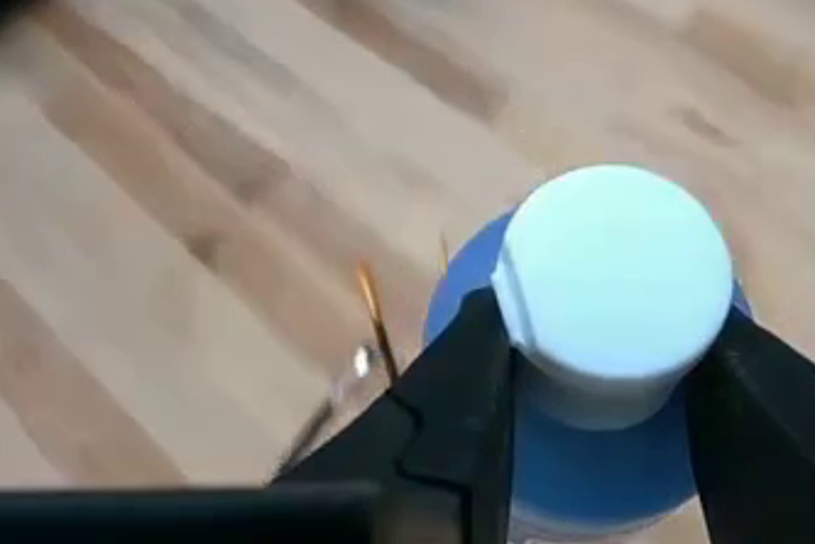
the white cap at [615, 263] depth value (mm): 95
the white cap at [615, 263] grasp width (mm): 27
